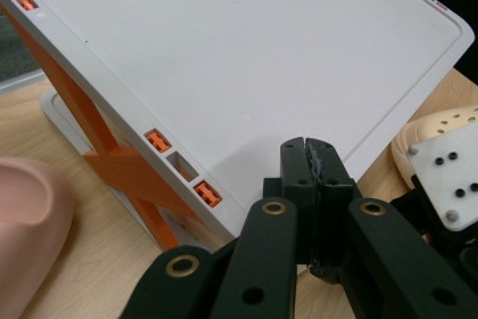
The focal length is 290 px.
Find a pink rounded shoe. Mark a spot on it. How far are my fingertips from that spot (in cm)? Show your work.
Where the fingertips would meet: pixel (301, 164), depth ≈ 11.2 cm
Pink rounded shoe: pixel (21, 225), depth ≈ 18.2 cm
Forward = object depth − fingertip depth = 18.2 − 11.2 = 7.0 cm
Right of the fingertips ≈ -17.2 cm
Down from the fingertips ≈ 4.0 cm
Distance = √(forward² + right² + down²) = √(7.0² + (-17.2)² + 4.0²) = 19.0 cm
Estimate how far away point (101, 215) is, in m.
0.243
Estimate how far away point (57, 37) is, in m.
0.114
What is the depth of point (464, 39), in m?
0.210
